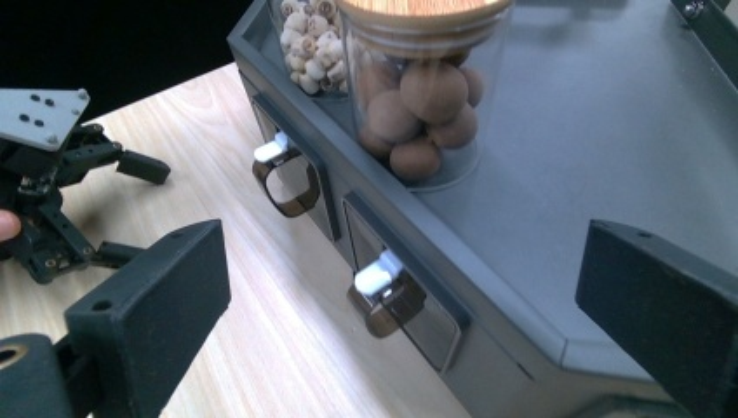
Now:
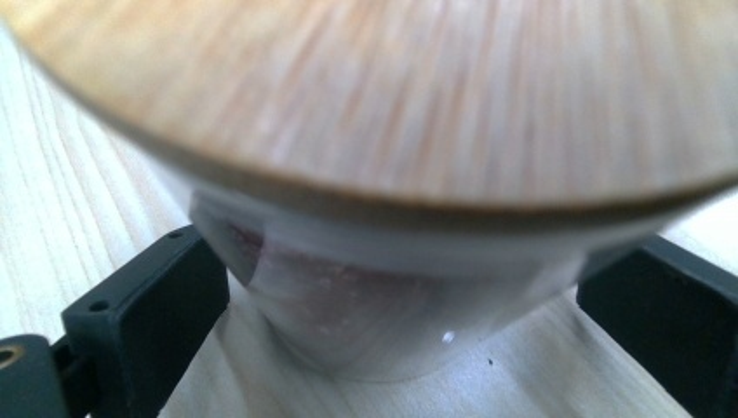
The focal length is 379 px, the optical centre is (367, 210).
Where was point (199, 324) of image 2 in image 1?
on the gripper
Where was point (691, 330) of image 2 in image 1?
on the gripper
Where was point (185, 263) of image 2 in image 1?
on the gripper
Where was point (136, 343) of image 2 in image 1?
on the gripper
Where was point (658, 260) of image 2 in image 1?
on the gripper
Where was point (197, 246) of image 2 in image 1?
on the gripper
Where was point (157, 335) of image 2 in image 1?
on the gripper
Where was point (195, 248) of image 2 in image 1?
on the gripper
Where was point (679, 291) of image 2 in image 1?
on the gripper
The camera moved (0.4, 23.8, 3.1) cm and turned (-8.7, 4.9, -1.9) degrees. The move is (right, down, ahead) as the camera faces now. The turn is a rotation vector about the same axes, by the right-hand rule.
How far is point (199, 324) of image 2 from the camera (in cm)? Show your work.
Match in image 1: it moves with the camera, so can't triangulate
Depth by eye ≈ 8.0 cm
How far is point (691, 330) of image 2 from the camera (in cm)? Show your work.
Match in image 1: it moves with the camera, so can't triangulate
Depth by eye ≈ 6.7 cm
